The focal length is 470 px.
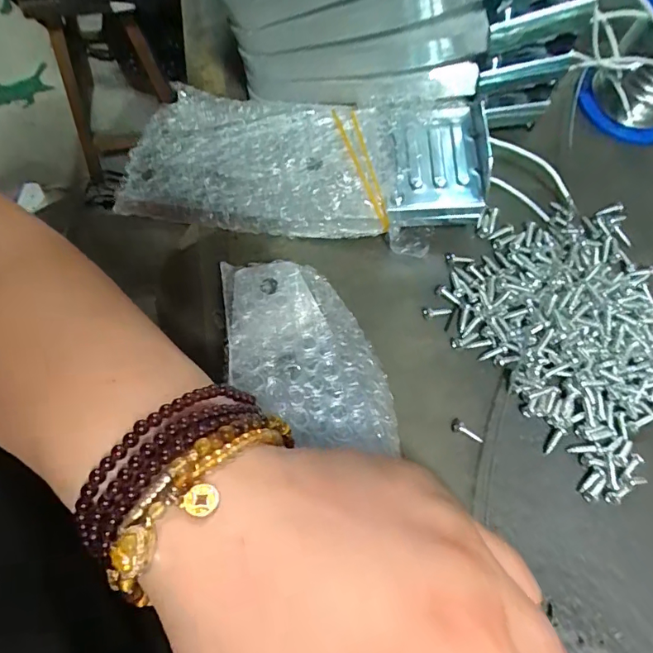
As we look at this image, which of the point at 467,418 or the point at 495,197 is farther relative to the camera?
the point at 495,197

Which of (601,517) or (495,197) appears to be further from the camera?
(495,197)

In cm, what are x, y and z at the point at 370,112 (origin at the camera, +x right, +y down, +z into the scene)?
(2.3, -10.9, 23.9)

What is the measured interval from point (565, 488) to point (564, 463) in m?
0.010

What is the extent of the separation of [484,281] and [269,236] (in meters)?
0.109

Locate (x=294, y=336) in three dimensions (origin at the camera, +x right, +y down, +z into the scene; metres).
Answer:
(-0.014, 0.004, 0.200)

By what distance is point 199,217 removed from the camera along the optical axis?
22.8 centimetres

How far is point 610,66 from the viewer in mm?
258

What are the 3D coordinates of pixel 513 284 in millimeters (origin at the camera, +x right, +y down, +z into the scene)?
(91, -20, 228)

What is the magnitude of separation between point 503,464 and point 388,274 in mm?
103

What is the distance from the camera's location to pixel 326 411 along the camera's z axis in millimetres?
187

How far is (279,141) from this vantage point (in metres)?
0.236

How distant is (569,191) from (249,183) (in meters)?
0.170

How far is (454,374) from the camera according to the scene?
0.716ft

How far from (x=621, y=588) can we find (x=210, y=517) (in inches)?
6.92

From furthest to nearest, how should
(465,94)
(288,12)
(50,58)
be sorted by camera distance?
(50,58), (465,94), (288,12)

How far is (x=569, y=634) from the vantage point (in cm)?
18.4

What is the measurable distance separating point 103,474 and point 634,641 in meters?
0.208

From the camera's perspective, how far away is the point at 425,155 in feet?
0.741

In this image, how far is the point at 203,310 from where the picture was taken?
22.4cm

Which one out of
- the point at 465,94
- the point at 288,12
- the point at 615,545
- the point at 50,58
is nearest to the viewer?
the point at 615,545

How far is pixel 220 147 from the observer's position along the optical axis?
0.239 metres

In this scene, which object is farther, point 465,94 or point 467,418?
point 465,94
